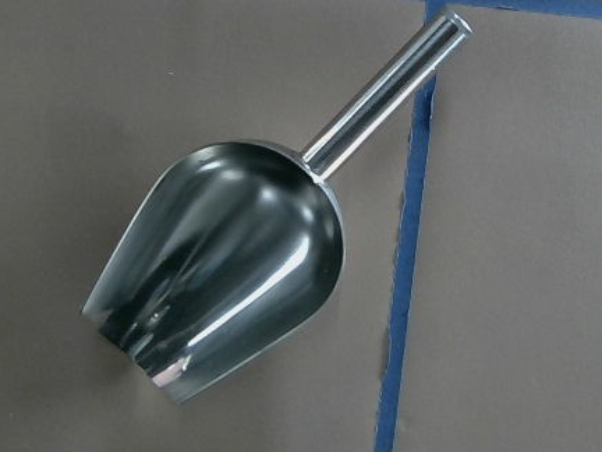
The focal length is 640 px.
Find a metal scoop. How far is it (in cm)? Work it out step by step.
Location: (229, 254)
Edges: (129, 353), (462, 20)
Size in pixels = sqrt((462 - 129)^2 + (353 - 20)^2) = 471 px
Physical size: about 23.4 cm
Distance from the camera = focal length * physical size / size in pixels = 640 * 23.4 / 471 = 31.8 cm
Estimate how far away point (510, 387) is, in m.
0.349
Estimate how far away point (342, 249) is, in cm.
30.2
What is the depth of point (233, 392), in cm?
35.0
